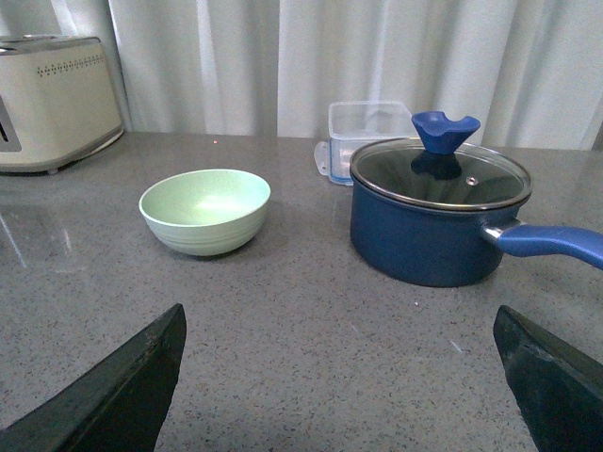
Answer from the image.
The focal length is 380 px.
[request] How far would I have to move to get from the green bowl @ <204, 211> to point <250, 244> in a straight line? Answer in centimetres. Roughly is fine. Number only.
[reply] 8
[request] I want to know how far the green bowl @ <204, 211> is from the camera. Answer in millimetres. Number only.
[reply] 442
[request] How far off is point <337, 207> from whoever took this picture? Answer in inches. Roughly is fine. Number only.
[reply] 19
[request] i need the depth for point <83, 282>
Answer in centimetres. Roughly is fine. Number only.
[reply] 36
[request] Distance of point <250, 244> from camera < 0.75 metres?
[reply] Yes
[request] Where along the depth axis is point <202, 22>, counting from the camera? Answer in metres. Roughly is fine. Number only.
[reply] 0.65
